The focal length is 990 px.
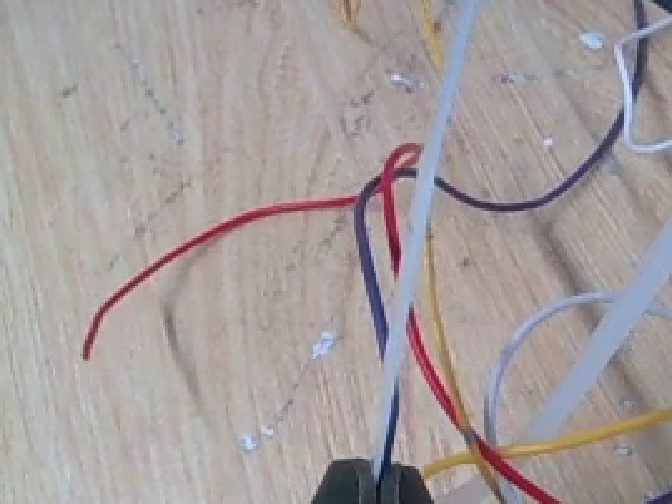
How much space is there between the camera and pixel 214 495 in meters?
0.225

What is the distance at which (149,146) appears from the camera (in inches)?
11.43

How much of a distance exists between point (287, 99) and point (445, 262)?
0.074 m

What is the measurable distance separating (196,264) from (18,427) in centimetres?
6.1

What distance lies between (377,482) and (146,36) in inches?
8.56

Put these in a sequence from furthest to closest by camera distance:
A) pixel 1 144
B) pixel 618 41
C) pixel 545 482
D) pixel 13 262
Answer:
pixel 1 144 → pixel 13 262 → pixel 618 41 → pixel 545 482

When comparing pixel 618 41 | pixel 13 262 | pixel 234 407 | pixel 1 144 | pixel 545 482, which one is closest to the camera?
pixel 545 482

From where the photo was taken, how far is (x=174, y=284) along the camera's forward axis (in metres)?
0.261

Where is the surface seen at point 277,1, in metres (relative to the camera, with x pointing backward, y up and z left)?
(-0.306, 0.074, 0.017)

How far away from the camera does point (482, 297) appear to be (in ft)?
0.759

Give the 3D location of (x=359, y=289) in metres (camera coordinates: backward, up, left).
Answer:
(-0.243, -0.010, -0.006)

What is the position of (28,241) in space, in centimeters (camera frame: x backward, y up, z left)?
(-28.5, 0.2, 8.6)

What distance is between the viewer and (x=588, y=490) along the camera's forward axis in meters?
0.199

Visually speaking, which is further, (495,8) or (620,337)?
(495,8)

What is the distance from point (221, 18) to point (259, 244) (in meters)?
0.085

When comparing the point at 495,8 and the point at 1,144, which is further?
the point at 1,144

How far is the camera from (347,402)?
22.7 centimetres

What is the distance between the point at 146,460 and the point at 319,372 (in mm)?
47

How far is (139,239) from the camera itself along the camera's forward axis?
0.273m

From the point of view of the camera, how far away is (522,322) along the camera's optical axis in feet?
0.737

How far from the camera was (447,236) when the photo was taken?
0.244m

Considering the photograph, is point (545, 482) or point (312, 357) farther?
point (312, 357)

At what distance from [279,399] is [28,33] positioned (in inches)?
6.59
